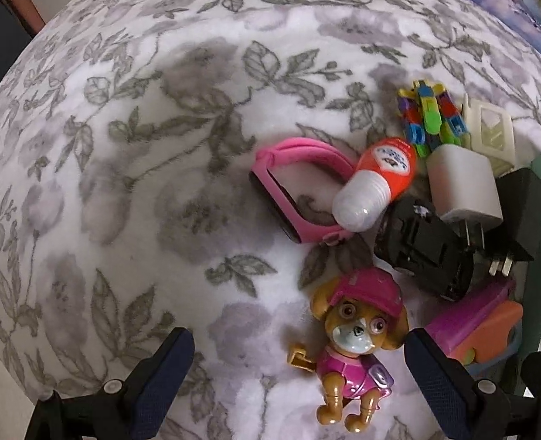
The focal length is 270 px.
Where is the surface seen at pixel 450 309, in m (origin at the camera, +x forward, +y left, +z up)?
(0.108, -0.091, -0.043)

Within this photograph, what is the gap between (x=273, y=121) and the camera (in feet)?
0.513

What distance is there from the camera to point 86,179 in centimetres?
15.8

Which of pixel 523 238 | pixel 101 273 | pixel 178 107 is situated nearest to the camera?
pixel 523 238

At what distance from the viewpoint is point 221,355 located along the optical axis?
127mm

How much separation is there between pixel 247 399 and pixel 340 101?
0.187 m

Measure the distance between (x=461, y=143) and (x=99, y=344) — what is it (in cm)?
25.9

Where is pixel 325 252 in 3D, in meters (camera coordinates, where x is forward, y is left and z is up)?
(0.137, -0.029, -0.017)

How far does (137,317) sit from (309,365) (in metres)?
0.101

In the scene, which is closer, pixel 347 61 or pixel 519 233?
pixel 519 233

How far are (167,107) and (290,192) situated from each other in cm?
10.6

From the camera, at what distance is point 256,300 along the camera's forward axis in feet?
0.437

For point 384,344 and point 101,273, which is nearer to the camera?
point 384,344

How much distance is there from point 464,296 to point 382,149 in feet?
0.305

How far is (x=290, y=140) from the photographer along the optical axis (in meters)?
0.137

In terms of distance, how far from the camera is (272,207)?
12.9 centimetres

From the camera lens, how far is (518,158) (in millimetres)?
143

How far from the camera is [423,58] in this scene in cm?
16.7

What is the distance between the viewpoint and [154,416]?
0.212 feet

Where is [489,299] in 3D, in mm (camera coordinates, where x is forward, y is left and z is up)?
(102, -116, -38)

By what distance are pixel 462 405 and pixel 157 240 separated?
159mm

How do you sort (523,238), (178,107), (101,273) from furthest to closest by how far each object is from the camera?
(178,107) > (101,273) > (523,238)

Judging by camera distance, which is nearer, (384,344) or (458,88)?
(384,344)
